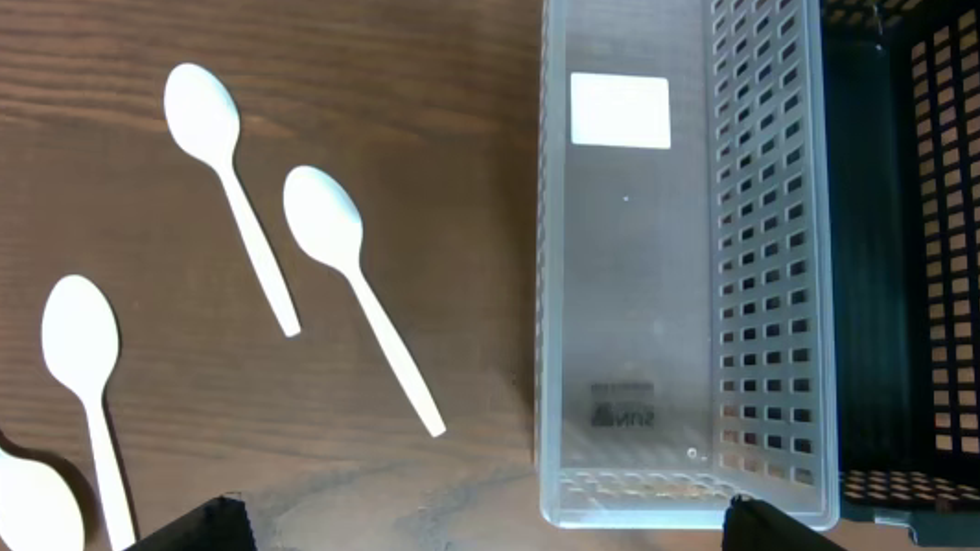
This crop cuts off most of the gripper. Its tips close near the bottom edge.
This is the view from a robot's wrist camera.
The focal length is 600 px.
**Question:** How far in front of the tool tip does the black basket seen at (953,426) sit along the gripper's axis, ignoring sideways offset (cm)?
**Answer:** ~19.6 cm

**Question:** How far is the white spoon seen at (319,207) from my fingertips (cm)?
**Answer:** ~27.3 cm

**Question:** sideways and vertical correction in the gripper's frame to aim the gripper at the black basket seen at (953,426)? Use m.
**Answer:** 0.259 m right and 0.124 m down

